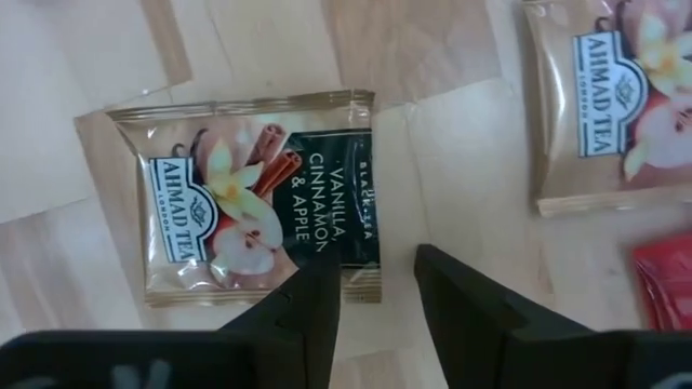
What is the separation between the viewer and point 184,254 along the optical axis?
3.57 inches

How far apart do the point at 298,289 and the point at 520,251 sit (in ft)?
0.183

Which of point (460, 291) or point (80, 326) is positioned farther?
point (80, 326)

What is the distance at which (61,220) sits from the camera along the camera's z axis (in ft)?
0.303

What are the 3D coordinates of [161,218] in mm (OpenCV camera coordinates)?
(-47, 6, 89)

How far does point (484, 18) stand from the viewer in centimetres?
8.0

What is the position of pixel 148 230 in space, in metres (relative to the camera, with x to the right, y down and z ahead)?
(-0.051, 0.009, 0.090)

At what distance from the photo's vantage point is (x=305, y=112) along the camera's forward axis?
3.32 inches

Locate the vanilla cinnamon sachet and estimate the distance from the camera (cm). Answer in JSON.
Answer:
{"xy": [254, 195], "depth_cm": 8.8}

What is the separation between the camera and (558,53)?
80 mm

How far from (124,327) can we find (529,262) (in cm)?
11.0

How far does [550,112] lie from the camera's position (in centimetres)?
8.2

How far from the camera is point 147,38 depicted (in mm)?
84

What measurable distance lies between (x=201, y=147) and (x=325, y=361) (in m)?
0.059

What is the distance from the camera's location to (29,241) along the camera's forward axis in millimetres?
93
